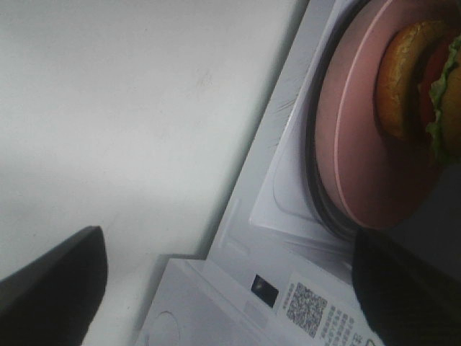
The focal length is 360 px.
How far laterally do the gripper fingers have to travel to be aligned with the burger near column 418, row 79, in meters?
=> right 0.16
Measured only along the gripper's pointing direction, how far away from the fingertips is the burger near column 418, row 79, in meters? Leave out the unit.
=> 0.20
